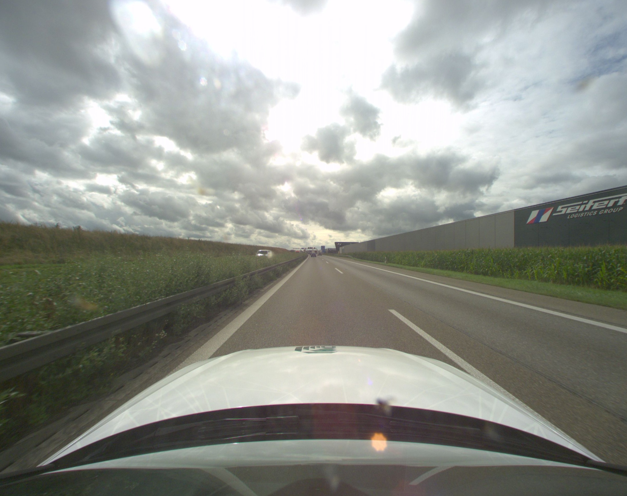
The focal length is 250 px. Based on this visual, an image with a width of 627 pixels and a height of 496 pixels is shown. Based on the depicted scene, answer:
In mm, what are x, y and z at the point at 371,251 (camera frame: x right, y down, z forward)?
(15132, 942, 66273)

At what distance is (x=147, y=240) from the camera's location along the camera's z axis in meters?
40.9

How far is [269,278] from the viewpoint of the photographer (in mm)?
13791

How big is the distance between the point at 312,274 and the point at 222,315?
465 inches

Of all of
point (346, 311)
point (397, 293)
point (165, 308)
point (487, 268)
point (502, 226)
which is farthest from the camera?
point (502, 226)

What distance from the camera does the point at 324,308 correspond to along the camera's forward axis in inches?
271

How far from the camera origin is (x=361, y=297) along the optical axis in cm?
842

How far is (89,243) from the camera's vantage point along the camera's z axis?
1151 inches

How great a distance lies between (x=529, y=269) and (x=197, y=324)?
703 inches

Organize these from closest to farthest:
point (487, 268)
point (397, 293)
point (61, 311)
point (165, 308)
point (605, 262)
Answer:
point (61, 311) < point (165, 308) < point (397, 293) < point (605, 262) < point (487, 268)

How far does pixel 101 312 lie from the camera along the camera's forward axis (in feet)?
10.1

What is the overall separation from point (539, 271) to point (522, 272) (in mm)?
1258

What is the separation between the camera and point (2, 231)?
71.5ft

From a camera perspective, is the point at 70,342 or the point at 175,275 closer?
the point at 70,342

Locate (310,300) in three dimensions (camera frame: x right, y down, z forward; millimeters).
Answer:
(-111, 1678, 8184)

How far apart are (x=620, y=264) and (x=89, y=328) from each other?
1709 centimetres

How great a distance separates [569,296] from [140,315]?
39.3 ft

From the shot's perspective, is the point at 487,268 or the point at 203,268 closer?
the point at 203,268

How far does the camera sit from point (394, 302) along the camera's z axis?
7.66 m

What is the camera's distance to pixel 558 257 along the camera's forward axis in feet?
47.6

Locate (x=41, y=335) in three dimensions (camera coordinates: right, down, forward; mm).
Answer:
(-2781, 878, 2545)

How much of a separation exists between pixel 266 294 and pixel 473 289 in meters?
8.34

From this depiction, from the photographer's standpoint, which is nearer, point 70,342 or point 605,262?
point 70,342
